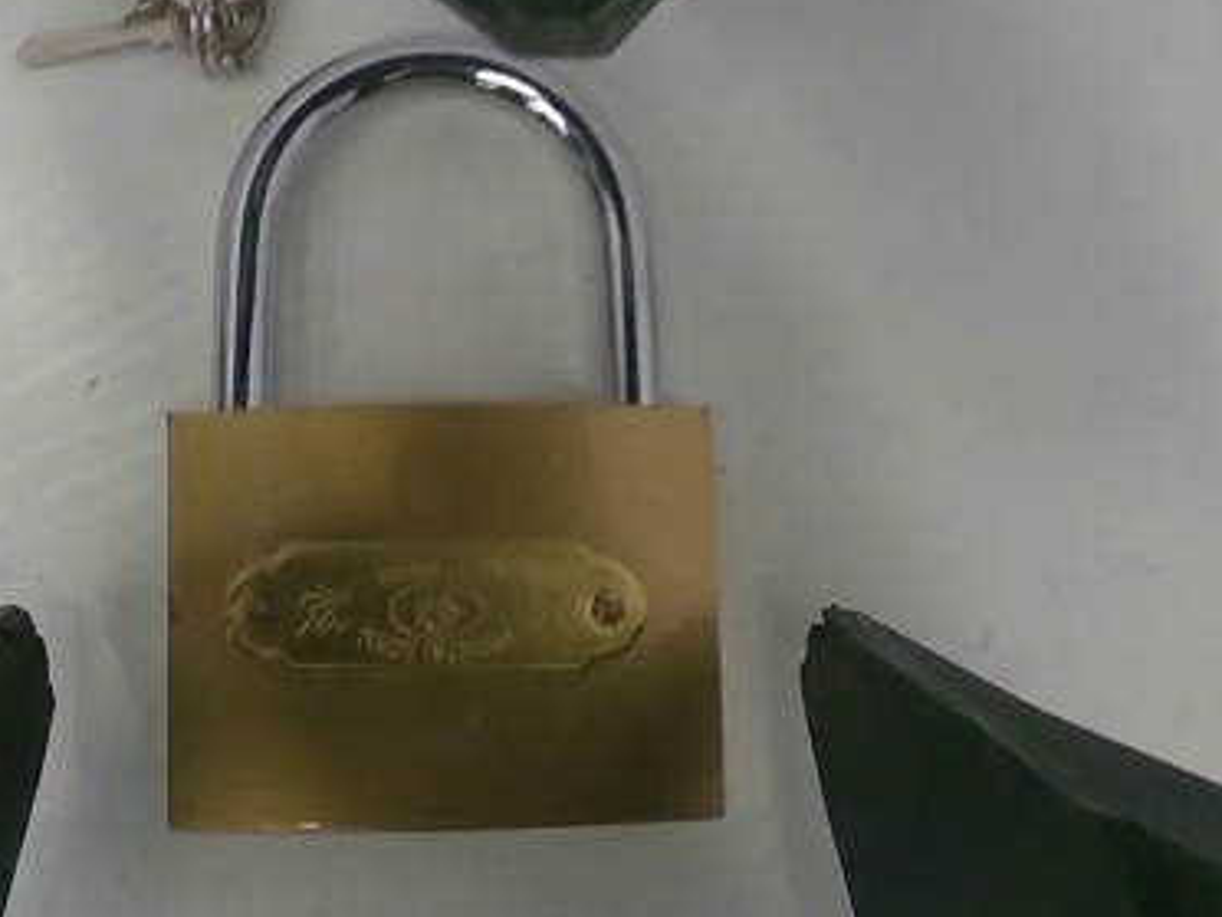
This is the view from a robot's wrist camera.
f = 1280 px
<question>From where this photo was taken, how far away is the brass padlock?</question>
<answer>148 mm</answer>
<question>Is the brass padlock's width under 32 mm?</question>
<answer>no</answer>
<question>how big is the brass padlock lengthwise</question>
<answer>102 mm</answer>
